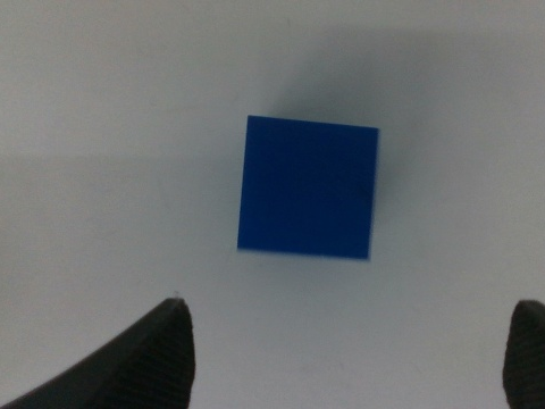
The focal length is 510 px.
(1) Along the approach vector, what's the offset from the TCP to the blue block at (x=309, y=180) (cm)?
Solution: 7.8
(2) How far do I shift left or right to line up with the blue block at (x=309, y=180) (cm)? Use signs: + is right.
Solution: -1.1
